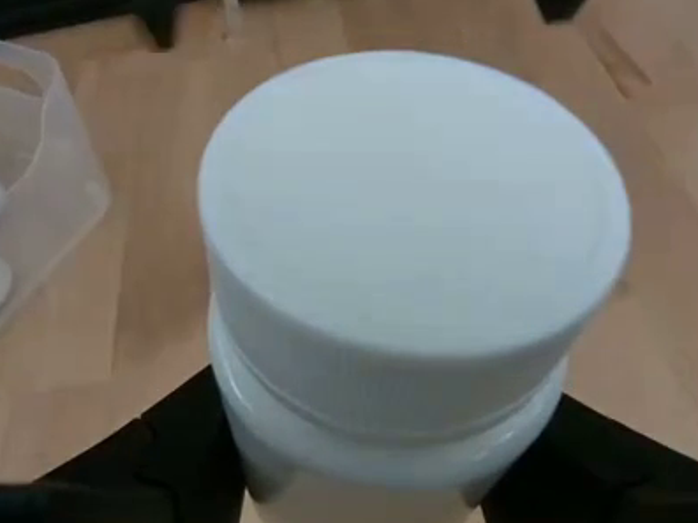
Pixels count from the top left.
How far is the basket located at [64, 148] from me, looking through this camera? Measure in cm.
26.8 centimeters.
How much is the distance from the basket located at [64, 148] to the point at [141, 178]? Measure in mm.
54 millimeters.
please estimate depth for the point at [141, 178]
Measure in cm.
31.7 centimeters.
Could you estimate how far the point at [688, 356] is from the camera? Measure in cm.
22.9 centimeters.
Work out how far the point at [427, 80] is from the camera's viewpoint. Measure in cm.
6.7 centimeters.
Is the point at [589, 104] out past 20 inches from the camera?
No.
